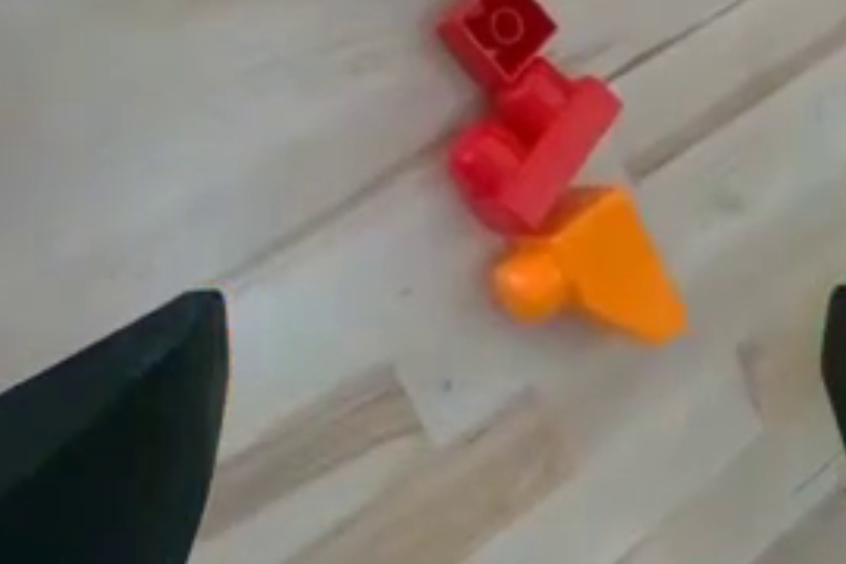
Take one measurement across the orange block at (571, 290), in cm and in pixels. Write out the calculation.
Real size ≈ 6.0 cm
Edges: (519, 317), (656, 248)
Size in the image = √((656 − 519)² + (317 − 248)²) = 153 px
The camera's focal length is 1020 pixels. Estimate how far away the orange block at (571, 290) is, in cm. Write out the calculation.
Distance from the camera = focal length × real size ÷ size in the image = 1020 × 6.0 ÷ 153 = 40.0 cm
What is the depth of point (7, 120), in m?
0.324
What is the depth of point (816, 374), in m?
0.471
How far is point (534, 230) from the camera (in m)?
0.375
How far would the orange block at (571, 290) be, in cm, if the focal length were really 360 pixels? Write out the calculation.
Distance from the camera = focal length × real size ÷ size in the image = 360 × 6.0 ÷ 153 = 14.1 cm
